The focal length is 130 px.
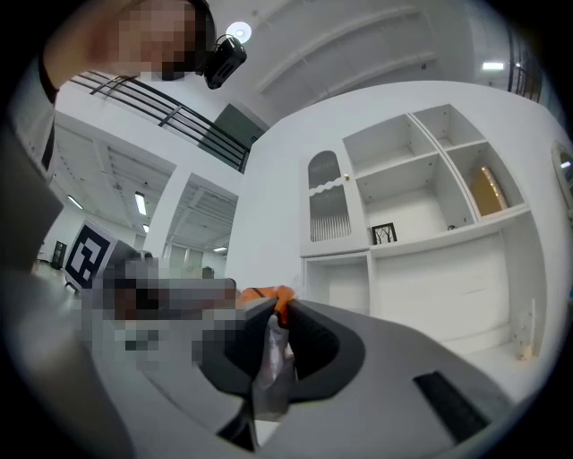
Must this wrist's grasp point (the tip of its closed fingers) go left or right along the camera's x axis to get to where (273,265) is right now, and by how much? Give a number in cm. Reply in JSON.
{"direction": "left", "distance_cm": 10.7}

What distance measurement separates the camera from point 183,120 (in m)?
1.717

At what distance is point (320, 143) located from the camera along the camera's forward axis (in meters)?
1.167

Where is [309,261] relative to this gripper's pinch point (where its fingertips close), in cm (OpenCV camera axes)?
(10.5, 9.8, 49.2)

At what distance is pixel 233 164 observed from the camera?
236.7cm

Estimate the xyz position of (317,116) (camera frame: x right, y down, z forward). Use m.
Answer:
(0.375, -1.420, 1.403)

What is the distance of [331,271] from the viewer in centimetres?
71.6

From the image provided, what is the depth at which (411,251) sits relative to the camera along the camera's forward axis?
0.464 meters

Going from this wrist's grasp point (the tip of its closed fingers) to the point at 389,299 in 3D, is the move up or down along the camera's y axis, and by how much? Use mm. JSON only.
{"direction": "down", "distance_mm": 280}

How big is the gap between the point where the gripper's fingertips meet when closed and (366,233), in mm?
456

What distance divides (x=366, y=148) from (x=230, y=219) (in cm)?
303.0

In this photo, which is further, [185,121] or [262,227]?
[185,121]

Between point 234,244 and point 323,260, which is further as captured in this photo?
point 234,244

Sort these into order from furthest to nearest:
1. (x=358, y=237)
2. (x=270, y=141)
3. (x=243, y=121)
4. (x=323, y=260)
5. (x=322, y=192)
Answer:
(x=243, y=121) > (x=270, y=141) > (x=322, y=192) > (x=323, y=260) > (x=358, y=237)

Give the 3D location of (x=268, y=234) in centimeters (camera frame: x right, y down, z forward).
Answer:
(-18.0, 5.8, 122.4)

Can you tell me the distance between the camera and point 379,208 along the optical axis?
67.1 cm

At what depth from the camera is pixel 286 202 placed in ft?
3.973

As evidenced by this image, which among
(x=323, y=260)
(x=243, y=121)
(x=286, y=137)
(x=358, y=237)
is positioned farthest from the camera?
(x=243, y=121)

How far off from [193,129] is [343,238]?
118.03 inches

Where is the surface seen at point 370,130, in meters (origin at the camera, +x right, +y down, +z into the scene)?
(0.468, -0.555, 0.597)

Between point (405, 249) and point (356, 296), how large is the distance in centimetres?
31.7

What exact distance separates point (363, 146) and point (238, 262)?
1.528 m

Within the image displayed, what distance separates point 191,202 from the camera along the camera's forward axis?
2305mm

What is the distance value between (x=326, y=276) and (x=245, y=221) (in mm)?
1214

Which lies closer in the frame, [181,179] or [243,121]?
[181,179]

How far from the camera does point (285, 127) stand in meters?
1.899

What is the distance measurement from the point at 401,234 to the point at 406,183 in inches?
10.11
